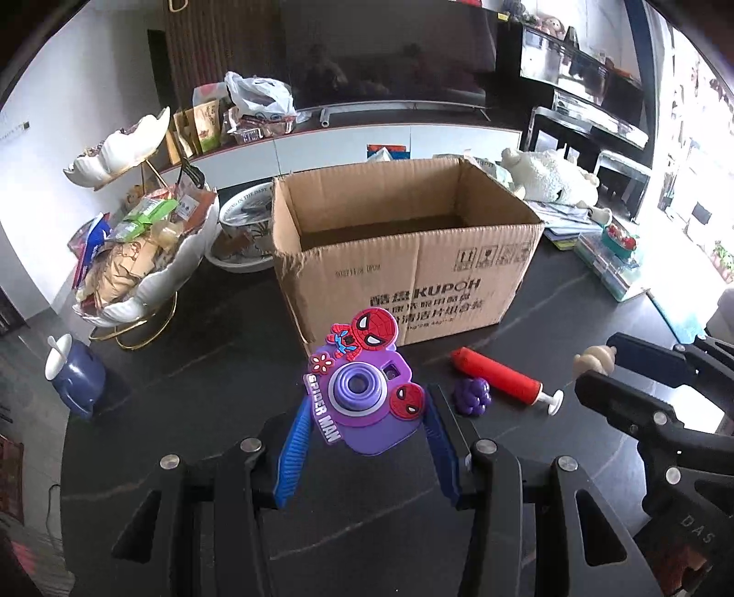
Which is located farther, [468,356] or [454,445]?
[468,356]

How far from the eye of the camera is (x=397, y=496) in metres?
0.21

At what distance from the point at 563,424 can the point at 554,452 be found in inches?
1.38

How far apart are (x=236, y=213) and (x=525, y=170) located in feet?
1.77

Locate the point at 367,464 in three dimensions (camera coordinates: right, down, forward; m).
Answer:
(-0.001, 0.133, 0.235)

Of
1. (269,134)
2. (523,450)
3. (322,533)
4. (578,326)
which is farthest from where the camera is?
(269,134)

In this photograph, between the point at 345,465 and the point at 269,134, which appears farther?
the point at 269,134

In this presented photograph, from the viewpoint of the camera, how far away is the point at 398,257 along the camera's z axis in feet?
0.67

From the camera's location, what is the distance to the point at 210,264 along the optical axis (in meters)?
0.42

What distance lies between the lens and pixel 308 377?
11.5cm

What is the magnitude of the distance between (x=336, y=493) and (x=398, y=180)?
328mm

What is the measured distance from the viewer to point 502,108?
3.973 ft

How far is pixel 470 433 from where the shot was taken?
3.35 inches

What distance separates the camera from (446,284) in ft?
0.78

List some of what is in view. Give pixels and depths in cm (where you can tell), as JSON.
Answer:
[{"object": "purple grape toy", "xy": [472, 396], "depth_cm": 24.7}, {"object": "open cardboard box", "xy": [403, 258], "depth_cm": 20.4}, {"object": "snack-filled shell bowl", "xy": [147, 258], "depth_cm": 26.3}, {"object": "red pump", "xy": [500, 380], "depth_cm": 26.1}, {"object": "dark table", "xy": [192, 394], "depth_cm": 27.8}, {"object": "blue cup", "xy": [75, 378]}]

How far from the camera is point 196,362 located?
30.6 cm

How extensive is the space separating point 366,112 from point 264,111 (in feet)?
1.86

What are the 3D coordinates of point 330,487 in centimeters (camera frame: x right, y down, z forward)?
(-3.4, 15.1, 22.1)
